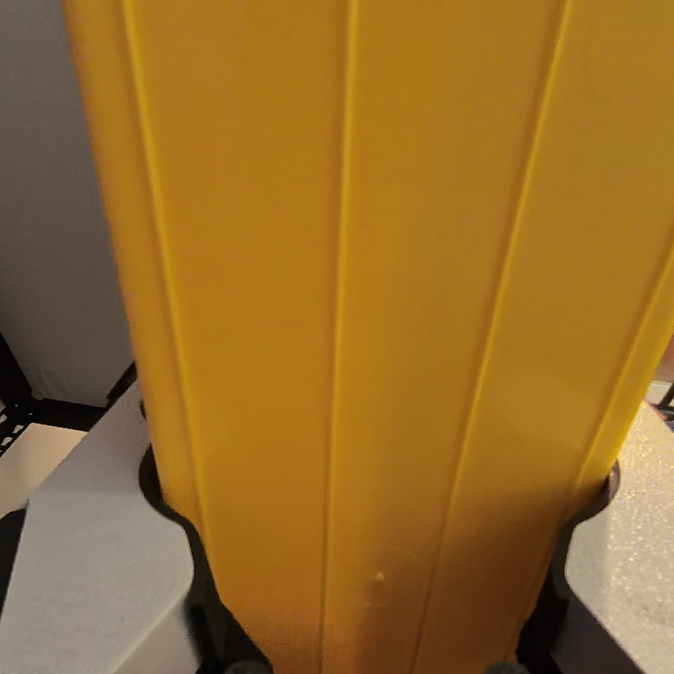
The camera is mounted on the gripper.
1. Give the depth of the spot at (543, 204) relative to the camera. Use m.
Estimated at 0.064 m.
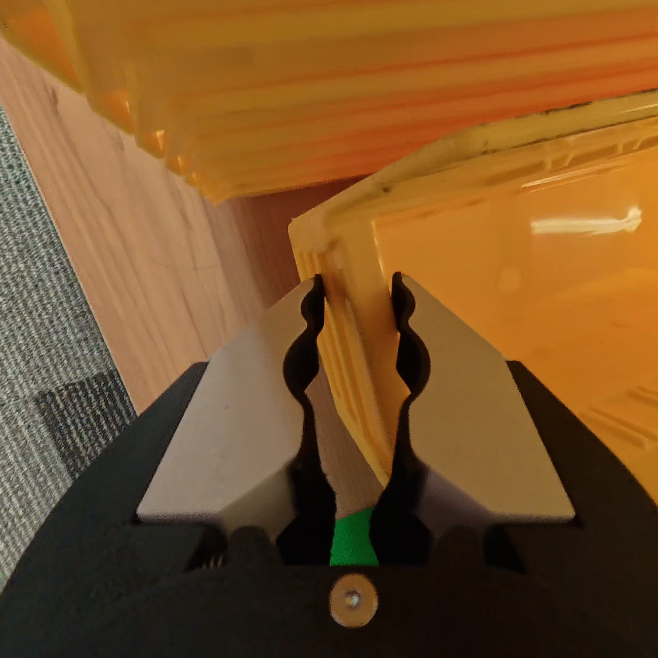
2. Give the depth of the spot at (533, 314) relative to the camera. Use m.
Estimated at 0.231 m.
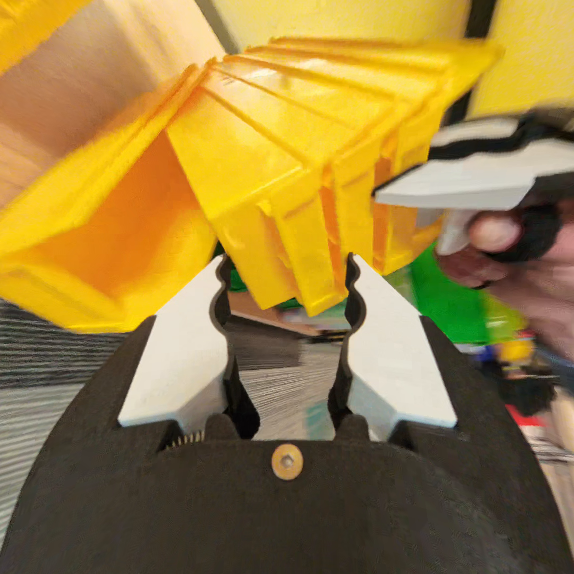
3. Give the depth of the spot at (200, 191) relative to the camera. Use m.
Estimated at 0.129 m.
